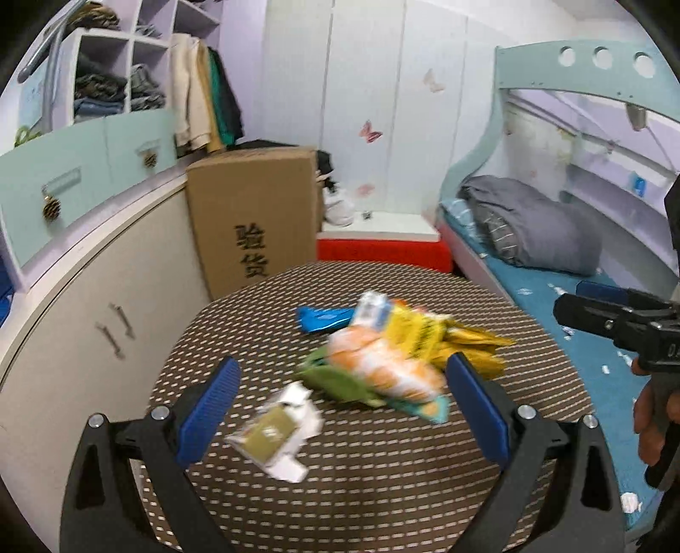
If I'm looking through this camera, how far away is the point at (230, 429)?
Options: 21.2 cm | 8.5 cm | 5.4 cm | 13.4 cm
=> 21.2 cm
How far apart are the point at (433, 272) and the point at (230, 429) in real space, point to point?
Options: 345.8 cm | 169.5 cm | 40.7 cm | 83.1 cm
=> 40.7 cm
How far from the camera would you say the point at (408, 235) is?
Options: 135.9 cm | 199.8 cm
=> 135.9 cm
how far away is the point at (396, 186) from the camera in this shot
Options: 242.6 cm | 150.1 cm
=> 150.1 cm
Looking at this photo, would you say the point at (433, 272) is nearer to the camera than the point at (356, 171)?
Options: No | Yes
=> Yes
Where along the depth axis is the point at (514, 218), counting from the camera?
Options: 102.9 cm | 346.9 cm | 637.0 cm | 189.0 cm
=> 102.9 cm
